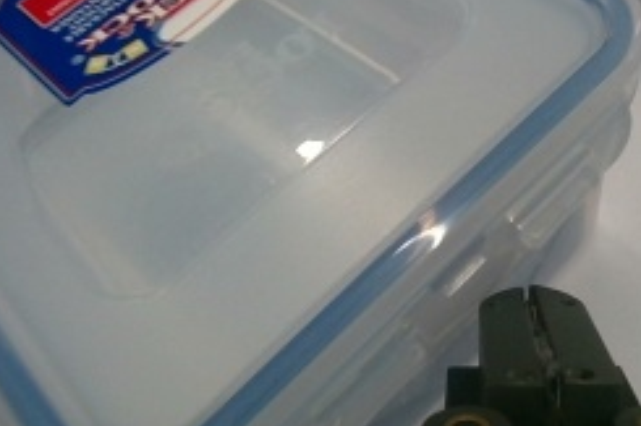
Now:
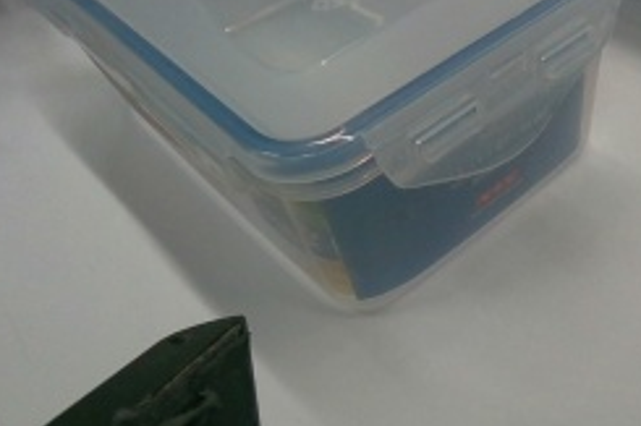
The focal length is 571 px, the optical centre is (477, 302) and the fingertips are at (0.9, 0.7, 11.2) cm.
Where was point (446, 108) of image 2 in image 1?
[369, 353]
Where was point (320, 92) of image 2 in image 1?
[166, 346]
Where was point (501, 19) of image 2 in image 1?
[447, 181]
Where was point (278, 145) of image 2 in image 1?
out of view
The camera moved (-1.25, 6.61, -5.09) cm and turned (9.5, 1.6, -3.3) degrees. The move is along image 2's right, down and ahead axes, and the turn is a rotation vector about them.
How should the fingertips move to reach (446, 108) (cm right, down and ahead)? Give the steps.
In image 1: (369, 353)
Lens distortion: small
With the camera's turn undone = (369, 353) rotated by (-9.5, -1.6, 3.3) degrees = (343, 444)
Shift in y = 444 - 108 = 336 px
Pixels from centre = 444 - 302 = 142 px
Depth = (focal length * move down - pixels from centre * move ahead) / shift = (571 * 6.61 - 142 * (-5.09)) / 336 = (3774.31 - (-722.78)) / 336 = 4497.09 / 336 = 13.4 cm
Right of the camera = (x - centre x) * depth / focal length = (446 - 477) * 13.4 / 571 = -0.7 cm
Down from the camera = (y - centre y) * depth / focal length = (108 - 302) * 13.4 / 571 = -4.6 cm
Offset = (right, down, depth) - fingertips = (-0.7, -4.6, 13.4) - (0.9, 0.7, 11.2) = (-1.6, -5.3, 2.2) cm
Between the fingers? no
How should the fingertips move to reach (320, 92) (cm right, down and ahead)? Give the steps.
In image 1: (166, 346)
Lens distortion: small
With the camera's turn undone = (166, 346) rotated by (-9.5, -1.6, 3.3) degrees = (132, 425)
Shift in y = 425 - 92 = 333 px
Pixels from centre = 425 - 302 = 123 px
Depth = (focal length * move down - pixels from centre * move ahead) / shift = (571 * 6.61 - 123 * (-5.09)) / 333 = (3774.31 - (-626.07)) / 333 = 4400.38 / 333 = 13.2 cm
Right of the camera = (x - centre x) * depth / focal length = (320 - 477) * 13.2 / 571 = -3.6 cm
Down from the camera = (y - centre y) * depth / focal length = (92 - 302) * 13.2 / 571 = -4.9 cm
Offset = (right, down, depth) - fingertips = (-3.6, -4.9, 13.2) - (0.9, 0.7, 11.2) = (-4.5, -5.6, 2.0) cm
Between the fingers? no
